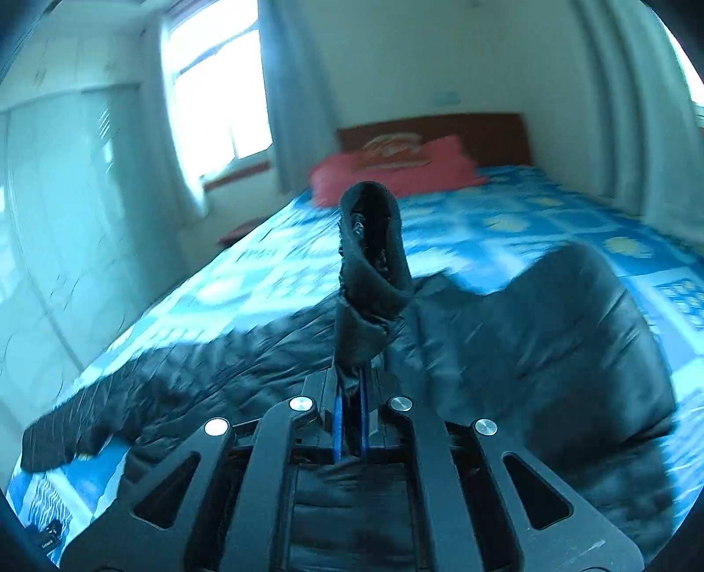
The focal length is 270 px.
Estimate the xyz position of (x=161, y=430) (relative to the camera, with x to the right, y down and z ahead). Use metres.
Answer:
(-0.218, 0.169, 0.217)

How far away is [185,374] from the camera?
29.8 centimetres

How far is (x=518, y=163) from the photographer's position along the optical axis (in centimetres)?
121.3

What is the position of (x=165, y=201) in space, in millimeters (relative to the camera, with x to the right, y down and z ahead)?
(-1539, -671, 1771)

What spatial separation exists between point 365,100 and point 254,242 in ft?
3.61

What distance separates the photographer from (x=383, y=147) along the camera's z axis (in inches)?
44.63

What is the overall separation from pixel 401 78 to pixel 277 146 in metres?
0.84

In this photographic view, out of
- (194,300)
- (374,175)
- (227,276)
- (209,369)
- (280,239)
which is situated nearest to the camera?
(209,369)

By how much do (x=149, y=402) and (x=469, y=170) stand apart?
131.3 centimetres

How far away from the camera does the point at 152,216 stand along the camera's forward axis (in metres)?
1.81

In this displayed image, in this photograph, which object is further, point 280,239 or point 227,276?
point 280,239

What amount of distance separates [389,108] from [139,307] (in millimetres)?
2326

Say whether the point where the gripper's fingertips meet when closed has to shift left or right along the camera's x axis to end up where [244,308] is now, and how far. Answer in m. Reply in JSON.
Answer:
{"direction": "left", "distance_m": 0.198}

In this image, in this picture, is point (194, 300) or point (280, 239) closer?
point (194, 300)

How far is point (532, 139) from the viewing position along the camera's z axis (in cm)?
110.4

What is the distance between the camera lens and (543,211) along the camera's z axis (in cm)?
62.2

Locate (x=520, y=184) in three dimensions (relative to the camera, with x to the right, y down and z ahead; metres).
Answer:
(0.735, -0.430, 0.957)

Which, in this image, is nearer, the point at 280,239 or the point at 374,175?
the point at 280,239

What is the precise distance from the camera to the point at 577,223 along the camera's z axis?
19.68 inches

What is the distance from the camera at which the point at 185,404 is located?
0.830 ft

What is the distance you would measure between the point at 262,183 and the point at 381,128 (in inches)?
33.87

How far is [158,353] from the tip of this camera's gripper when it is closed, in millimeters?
390

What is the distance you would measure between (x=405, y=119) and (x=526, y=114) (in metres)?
0.73

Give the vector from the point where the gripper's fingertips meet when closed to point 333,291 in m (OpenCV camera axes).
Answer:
(-0.032, -0.022, 0.326)

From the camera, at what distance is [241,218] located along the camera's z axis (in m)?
1.81

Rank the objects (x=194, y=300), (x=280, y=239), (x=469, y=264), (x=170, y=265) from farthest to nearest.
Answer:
(x=170, y=265) → (x=280, y=239) → (x=194, y=300) → (x=469, y=264)

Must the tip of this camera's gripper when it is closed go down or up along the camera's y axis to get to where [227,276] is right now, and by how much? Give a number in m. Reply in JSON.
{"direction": "up", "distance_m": 0.052}
